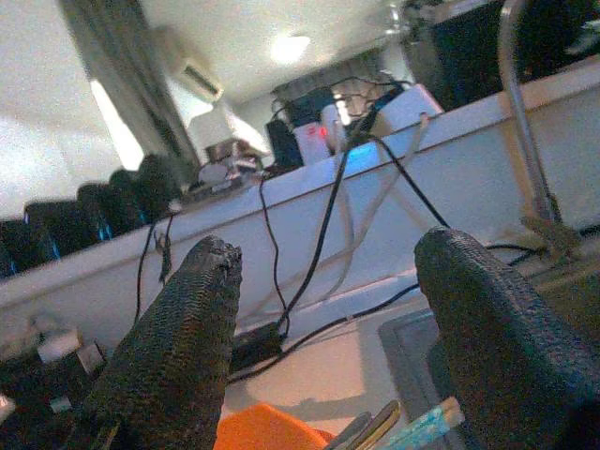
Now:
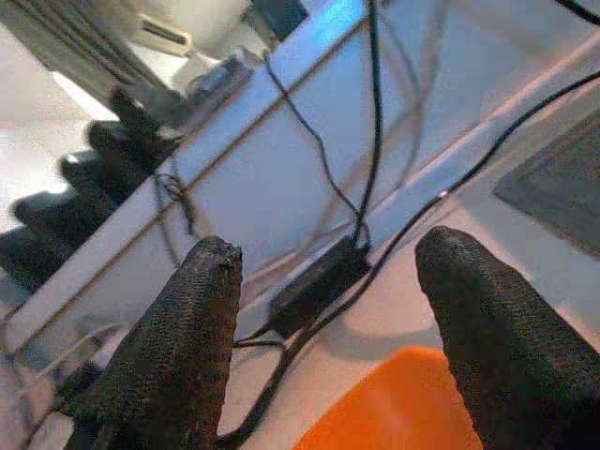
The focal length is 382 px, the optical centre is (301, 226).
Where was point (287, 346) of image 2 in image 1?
hidden
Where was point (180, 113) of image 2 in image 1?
[189, 197]
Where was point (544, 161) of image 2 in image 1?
[414, 320]
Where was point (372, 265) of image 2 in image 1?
[282, 351]
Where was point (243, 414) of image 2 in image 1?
hidden
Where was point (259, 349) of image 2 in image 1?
hidden
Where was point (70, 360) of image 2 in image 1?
[13, 346]
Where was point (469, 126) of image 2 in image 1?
[383, 275]
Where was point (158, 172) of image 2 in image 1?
[155, 226]
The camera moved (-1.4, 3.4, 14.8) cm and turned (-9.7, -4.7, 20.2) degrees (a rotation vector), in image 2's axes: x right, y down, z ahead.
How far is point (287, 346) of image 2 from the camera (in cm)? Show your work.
In image 1: hidden, so can't triangulate
Estimated depth ≈ 41.9 cm
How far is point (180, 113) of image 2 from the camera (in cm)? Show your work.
In image 1: (189, 197)
Lens distortion: small
With the camera's turn undone = (189, 197) rotated by (9.7, 4.7, -20.2) degrees = (206, 169)
Parallax in y = 169 − 113 = 56 px
Pixels from centre = 169 − 226 = -57 px
Depth = (focal length × move down − pixels from centre × move ahead) / parallax = (382 × 3.4 − (-57) × 14.8) / 56 = (1298.8 − (-843.6)) / 56 = 2142.4 / 56 = 38.3 cm
